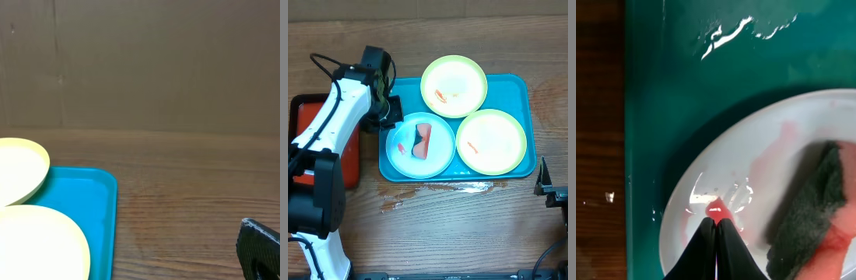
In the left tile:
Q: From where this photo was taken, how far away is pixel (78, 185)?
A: About 41.2 cm.
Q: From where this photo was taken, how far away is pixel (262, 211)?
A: About 38.5 cm.
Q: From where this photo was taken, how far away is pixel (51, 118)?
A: About 61.6 cm.
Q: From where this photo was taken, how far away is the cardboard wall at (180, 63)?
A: About 55.8 cm.
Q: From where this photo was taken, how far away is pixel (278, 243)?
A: About 7.7 cm.
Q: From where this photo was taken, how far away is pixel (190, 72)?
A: About 56.6 cm.
